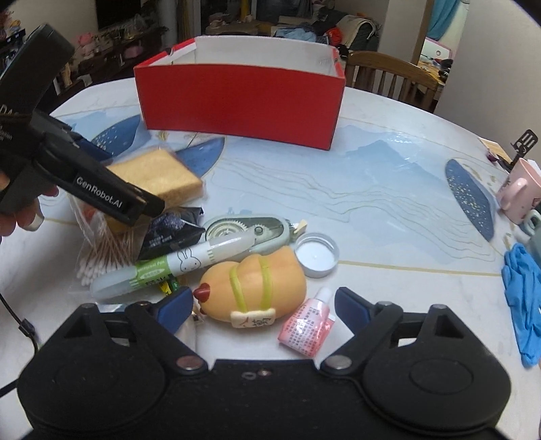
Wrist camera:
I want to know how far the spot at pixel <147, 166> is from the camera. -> 23.2 cm.
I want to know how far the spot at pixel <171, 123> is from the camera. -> 32.8 cm.
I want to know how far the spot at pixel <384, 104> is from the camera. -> 46.6 cm.
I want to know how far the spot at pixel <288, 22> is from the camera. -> 316.7 cm.
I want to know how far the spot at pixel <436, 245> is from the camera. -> 24.0 cm.
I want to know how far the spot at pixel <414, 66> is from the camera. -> 76.6 cm.
